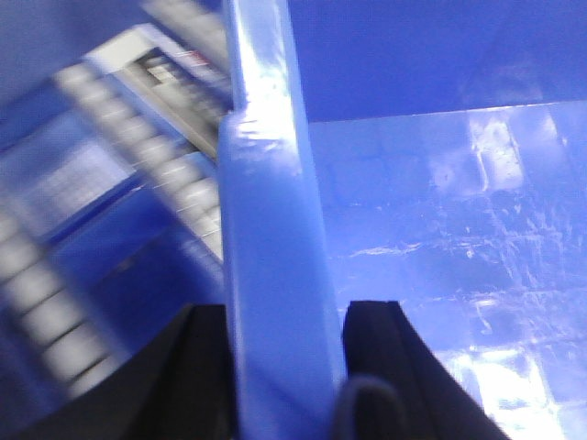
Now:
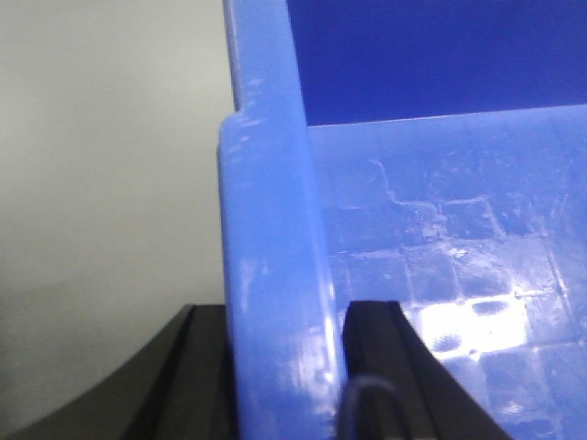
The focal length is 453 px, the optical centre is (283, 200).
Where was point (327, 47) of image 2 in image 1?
[332, 52]
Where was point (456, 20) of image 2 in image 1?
[449, 28]
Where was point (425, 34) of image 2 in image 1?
[421, 40]
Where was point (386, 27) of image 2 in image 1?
[385, 35]
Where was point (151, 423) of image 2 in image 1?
on the gripper
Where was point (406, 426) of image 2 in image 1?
on the gripper
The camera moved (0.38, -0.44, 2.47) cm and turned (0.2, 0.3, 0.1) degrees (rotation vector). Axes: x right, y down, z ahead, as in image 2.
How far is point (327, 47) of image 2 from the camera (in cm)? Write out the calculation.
In image 1: (332, 52)
Lens distortion: small
With the camera's turn undone = (332, 52) rotated by (-0.2, -0.3, -0.1) degrees = (329, 54)
Shift in y = 54 - 47 = 7 px, too small to triangulate
Depth ≈ 22.8 cm
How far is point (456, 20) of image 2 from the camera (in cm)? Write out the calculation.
In image 1: (449, 28)
Lens distortion: small
With the camera's turn undone = (449, 28) rotated by (-0.2, -0.3, -0.1) degrees = (446, 30)
Shift in x = 446 - 456 = -10 px
Pixels from centre = 446 - 283 = 163 px
Depth = (focal length × move right - pixels from centre × move ahead) / shift = (453 × 0.38 - 163 × 2.47) / (-10) = (172.14 - 402.61) / (-10) = -230.47 / (-10) = 23.0 cm
